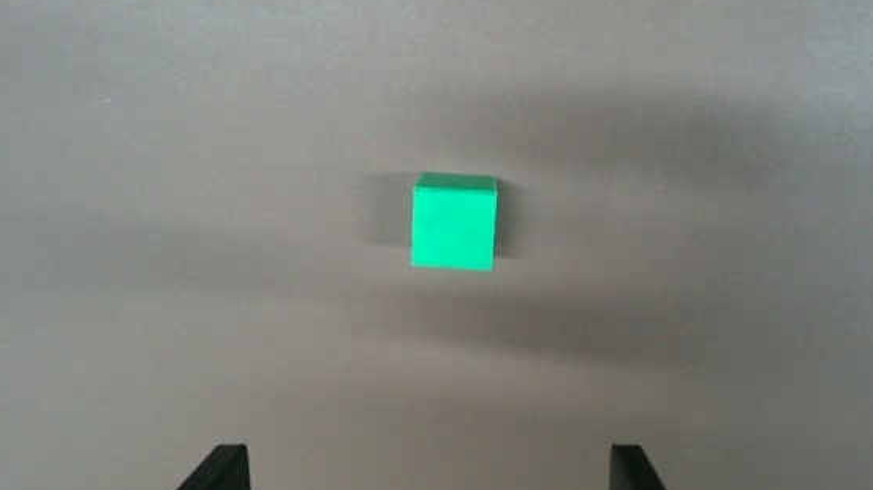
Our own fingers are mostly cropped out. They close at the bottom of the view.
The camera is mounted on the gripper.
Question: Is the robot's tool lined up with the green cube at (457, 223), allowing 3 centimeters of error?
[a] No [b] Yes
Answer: a

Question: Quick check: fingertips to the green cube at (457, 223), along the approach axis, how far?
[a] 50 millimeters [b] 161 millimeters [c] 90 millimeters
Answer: c

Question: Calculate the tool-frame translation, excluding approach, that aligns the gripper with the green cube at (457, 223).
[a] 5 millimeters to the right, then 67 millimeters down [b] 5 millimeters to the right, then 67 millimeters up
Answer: b

